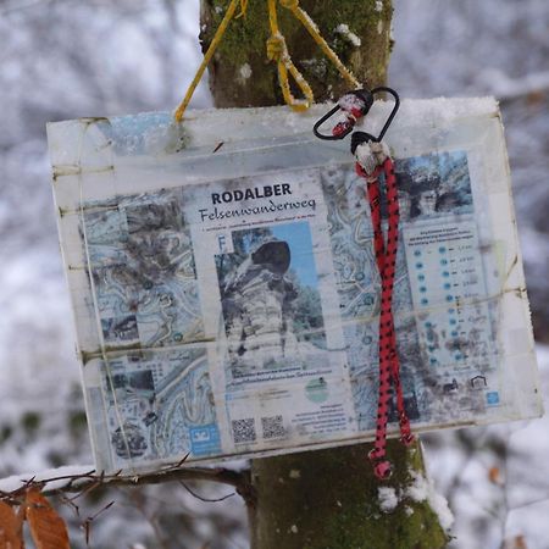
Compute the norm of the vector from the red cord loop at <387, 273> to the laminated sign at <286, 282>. 7.6 cm
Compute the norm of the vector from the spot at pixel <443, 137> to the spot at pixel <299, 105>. 10.9 cm
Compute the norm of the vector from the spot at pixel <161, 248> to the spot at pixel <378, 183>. 16.6 cm
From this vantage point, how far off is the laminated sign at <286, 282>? 83.7 cm
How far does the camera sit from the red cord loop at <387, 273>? 81.9 cm
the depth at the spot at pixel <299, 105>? 82.9 cm
